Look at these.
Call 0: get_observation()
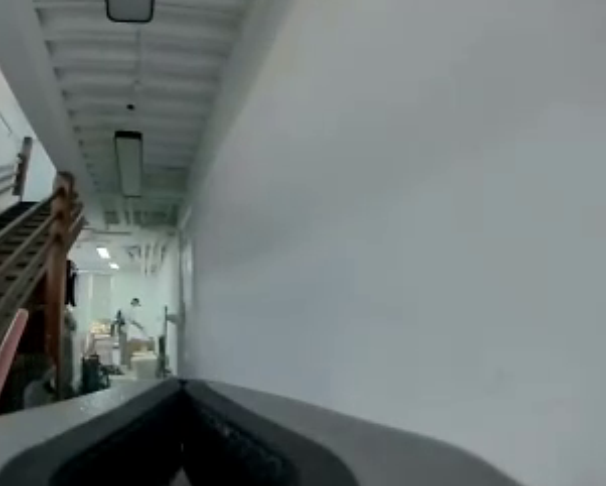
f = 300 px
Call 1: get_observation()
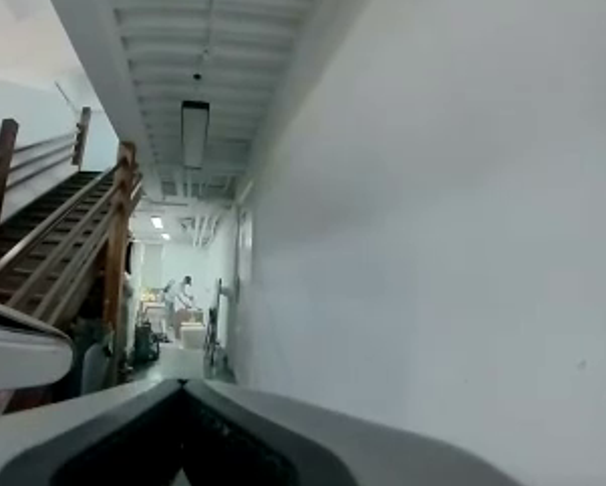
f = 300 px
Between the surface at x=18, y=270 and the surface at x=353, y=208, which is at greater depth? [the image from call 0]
surface at x=18, y=270
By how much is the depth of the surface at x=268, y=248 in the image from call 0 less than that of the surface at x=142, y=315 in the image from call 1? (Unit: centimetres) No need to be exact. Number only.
222
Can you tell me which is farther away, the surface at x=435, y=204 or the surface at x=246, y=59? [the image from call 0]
surface at x=246, y=59
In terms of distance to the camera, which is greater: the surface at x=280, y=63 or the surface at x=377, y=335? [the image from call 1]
surface at x=280, y=63
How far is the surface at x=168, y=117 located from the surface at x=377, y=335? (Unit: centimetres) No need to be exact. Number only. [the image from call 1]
254
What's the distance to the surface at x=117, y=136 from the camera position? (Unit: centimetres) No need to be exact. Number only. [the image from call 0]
171
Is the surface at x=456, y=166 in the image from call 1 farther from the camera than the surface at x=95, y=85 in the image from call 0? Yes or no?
No.
